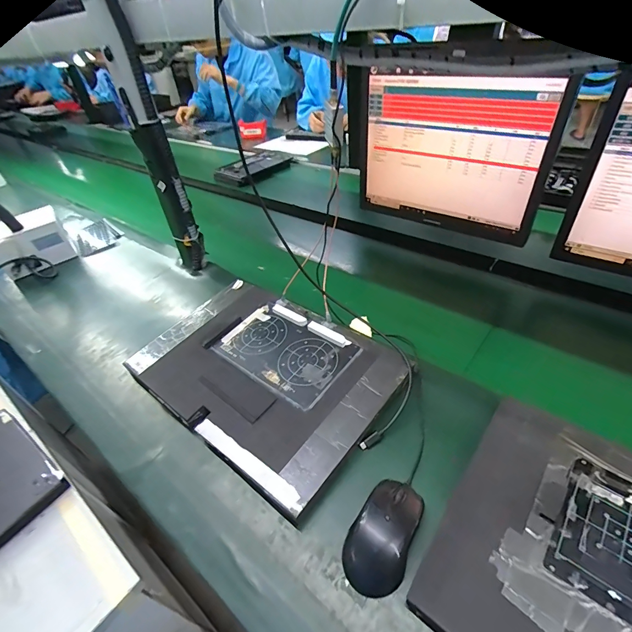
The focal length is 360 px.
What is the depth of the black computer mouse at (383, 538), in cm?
37.1
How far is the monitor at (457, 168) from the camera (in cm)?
68.2
